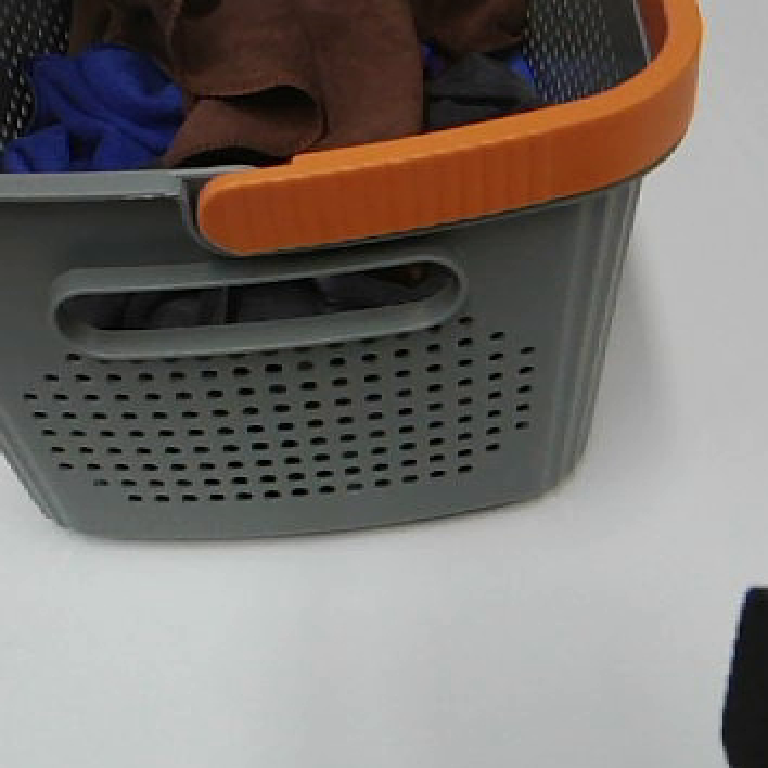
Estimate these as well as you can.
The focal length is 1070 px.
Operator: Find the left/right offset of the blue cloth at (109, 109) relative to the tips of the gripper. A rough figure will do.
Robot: Left: 4 in.
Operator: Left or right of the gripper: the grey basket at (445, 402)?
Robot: Right.
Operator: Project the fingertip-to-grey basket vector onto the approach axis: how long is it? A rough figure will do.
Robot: 9 in.
